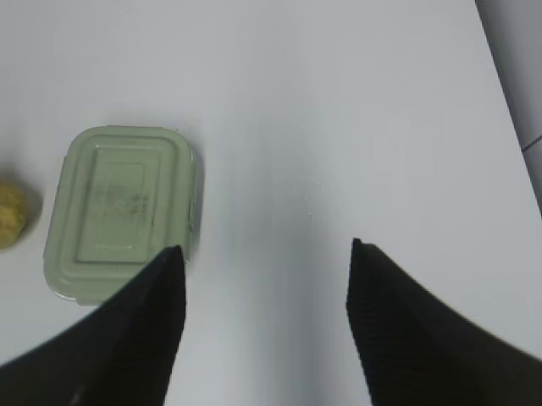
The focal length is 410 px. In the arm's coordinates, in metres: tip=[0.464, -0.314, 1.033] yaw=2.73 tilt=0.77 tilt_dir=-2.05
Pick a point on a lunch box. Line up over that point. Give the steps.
Lunch box: pixel (123, 212)
Spot straight below the gripper: (245, 315)
Error right in the image ≈ -0.095 m
Error up in the image ≈ 0.074 m
Image right, in the arm's axes = (cos(yaw), sin(yaw)) = (cos(2.73), sin(2.73)) = (-0.916, 0.400)
Image up, in the arm's axes = (-sin(yaw), cos(yaw)) = (-0.400, -0.916)
Move = error right · image right + error up · image up = -0.095 · (-0.916, 0.400) + 0.074 · (-0.400, -0.916) = (0.057, -0.106) m
Target = tip + move = (0.464, -0.314) + (0.057, -0.106) = (0.521, -0.420) m
Distance to move = √(0.057² + (-0.106)²) = 0.120 m
Lined up already (within 0.02 m)? 0.120 ≥ 0.02, so no
